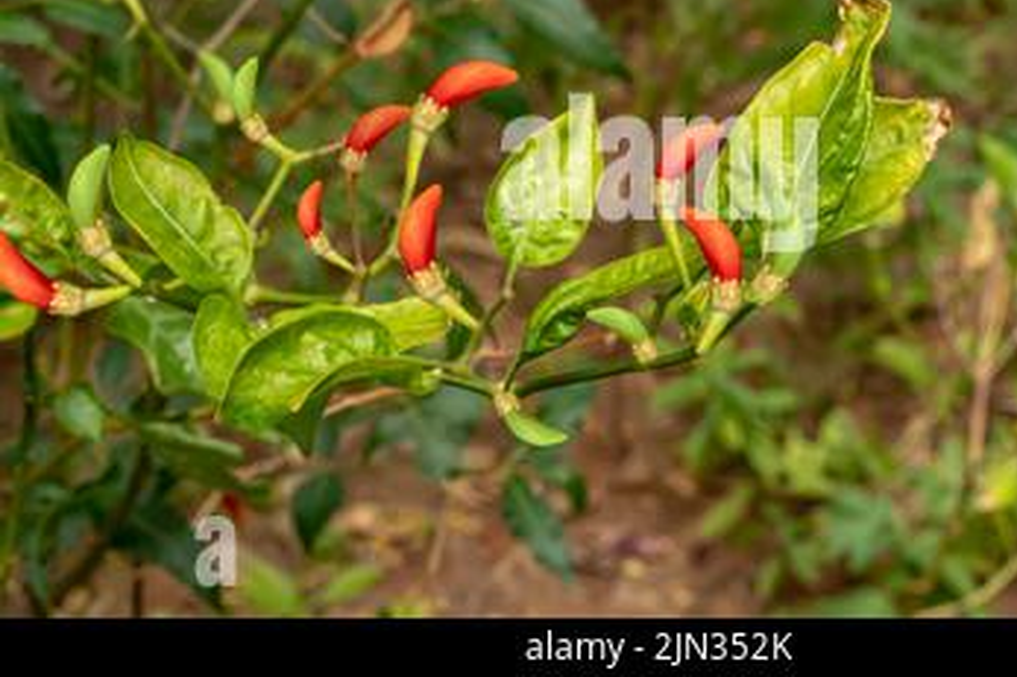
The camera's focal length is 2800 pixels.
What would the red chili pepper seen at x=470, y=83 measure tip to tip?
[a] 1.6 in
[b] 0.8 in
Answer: b
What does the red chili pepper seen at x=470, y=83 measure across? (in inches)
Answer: 0.3 in
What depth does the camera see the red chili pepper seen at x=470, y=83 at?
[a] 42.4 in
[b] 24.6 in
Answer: b
